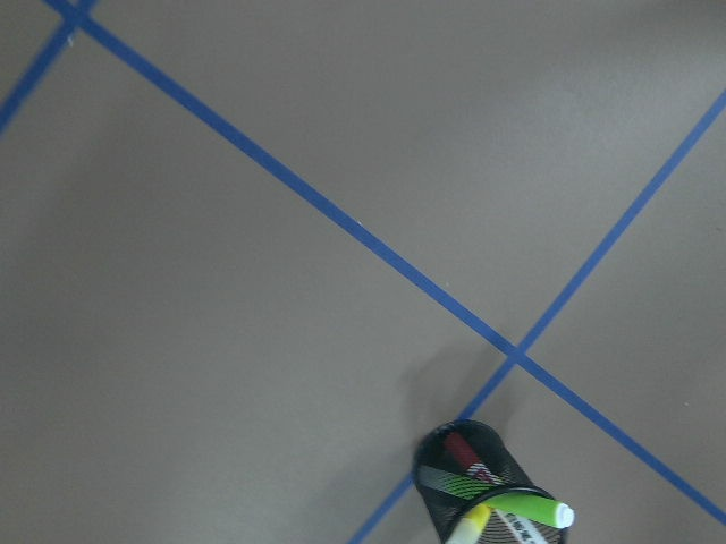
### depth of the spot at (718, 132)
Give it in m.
0.422

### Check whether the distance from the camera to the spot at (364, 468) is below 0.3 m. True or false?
False

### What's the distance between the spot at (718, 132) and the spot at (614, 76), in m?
0.105

